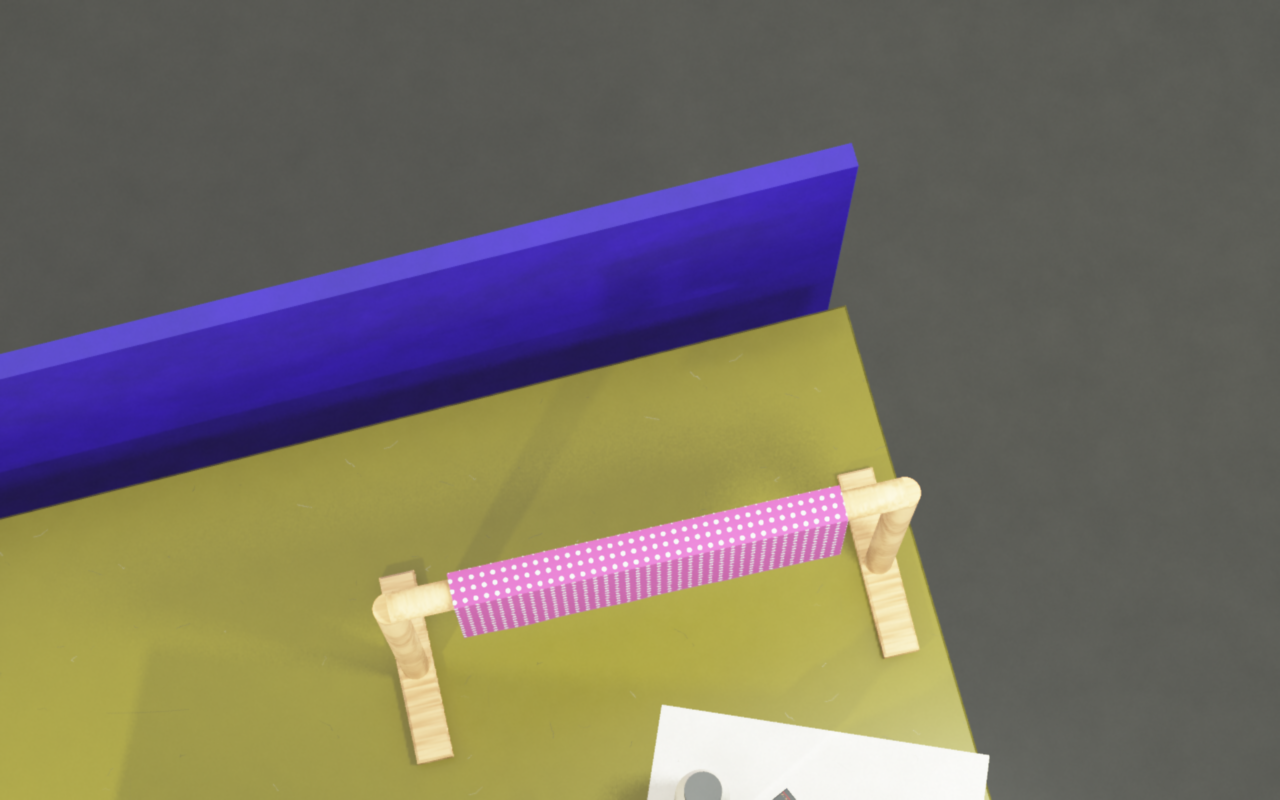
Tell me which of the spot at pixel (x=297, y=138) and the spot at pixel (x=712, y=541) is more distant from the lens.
spot at pixel (x=297, y=138)
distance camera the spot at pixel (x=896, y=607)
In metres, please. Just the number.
2.30
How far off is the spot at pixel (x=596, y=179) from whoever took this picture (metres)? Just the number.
3.28
